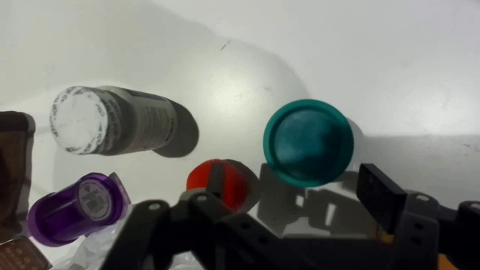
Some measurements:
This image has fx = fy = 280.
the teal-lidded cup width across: 51 mm
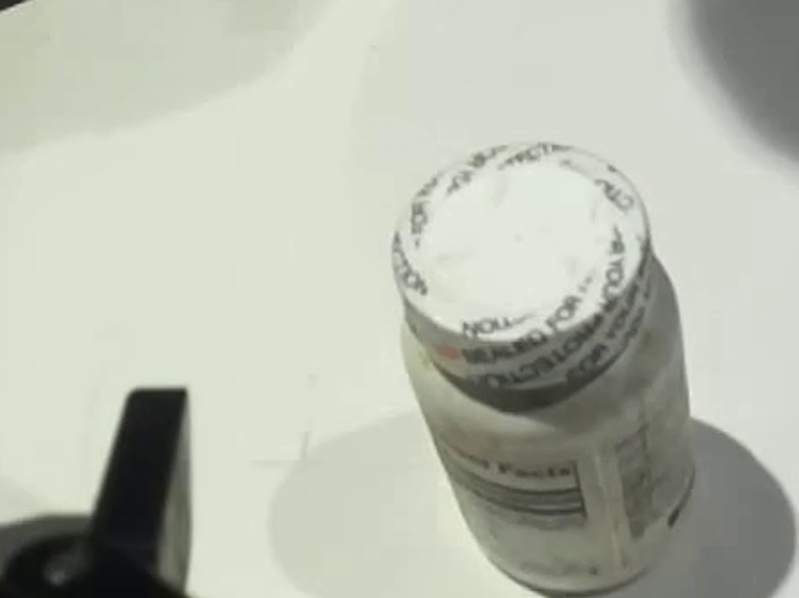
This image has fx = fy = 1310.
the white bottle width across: 44 mm
